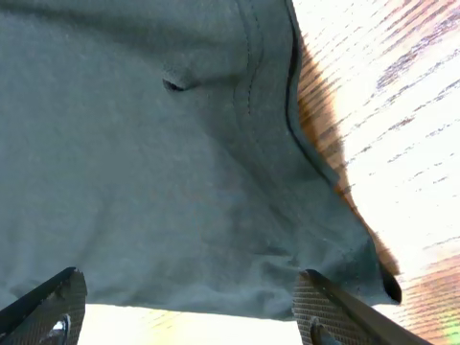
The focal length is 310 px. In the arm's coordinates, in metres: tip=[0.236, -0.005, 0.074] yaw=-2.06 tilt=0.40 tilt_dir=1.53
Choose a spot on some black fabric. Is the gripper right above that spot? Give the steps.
Black fabric: pixel (99, 149)
Spot straight below the gripper: (247, 155)
Gap right in the picture ≈ -0.093 m
Gap up in the picture ≈ -0.018 m
Picture right, in the arm's axes = (cos(yaw), sin(yaw)) = (cos(-2.06), sin(-2.06)) = (-0.470, -0.883)
Picture up, in the arm's axes = (-sin(yaw), cos(yaw)) = (0.883, -0.470)
Move = gap right × picture right + gap up × picture up = -0.093 × (-0.470, -0.883) + (-0.018) × (0.883, -0.470) = (0.028, 0.091) m
Target = tip + move = (0.236, -0.005) + (0.028, 0.091) = (0.264, 0.086) m
Length of the move = √(0.028² + 0.091²) = 0.095 m
Lined up (within 0.02 m)? 0.095 ≥ 0.02, so no
